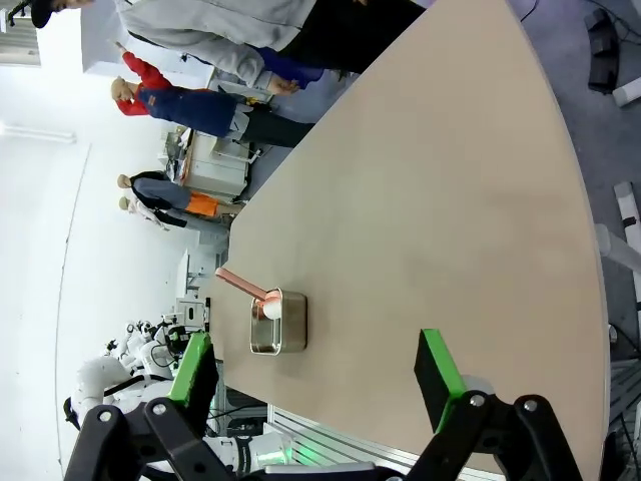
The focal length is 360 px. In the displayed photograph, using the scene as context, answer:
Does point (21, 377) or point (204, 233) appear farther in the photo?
point (204, 233)

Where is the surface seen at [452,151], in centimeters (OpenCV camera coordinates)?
(15.5, -11.3, 40.3)

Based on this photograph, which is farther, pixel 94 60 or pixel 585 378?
pixel 94 60

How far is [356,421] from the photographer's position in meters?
0.484

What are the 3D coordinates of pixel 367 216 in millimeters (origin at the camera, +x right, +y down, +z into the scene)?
(69, -46, 547)

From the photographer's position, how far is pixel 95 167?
5036mm

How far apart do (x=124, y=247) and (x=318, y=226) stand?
5.372 m

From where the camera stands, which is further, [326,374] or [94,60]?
[94,60]

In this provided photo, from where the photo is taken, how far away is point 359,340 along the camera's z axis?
51.4 cm

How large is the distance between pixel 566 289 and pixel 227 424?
2.157 meters

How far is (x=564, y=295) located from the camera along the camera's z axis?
0.253 m

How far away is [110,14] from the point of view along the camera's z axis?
10.887 feet

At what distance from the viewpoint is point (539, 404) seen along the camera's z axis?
0.278ft

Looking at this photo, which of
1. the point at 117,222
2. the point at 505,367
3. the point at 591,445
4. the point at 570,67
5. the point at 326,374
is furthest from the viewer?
the point at 117,222

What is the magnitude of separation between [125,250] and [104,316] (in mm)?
1081

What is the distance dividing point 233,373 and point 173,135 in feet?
13.932

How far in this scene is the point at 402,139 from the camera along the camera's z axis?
0.493 meters

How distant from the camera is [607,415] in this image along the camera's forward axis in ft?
0.647

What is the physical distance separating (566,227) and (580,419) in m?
0.161

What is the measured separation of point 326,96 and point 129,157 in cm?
422.6

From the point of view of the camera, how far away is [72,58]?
142.74 inches

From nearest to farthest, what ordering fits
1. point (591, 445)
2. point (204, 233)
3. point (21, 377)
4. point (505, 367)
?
point (591, 445) → point (505, 367) → point (21, 377) → point (204, 233)

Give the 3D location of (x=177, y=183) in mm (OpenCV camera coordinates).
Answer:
(-1705, -751, 4042)
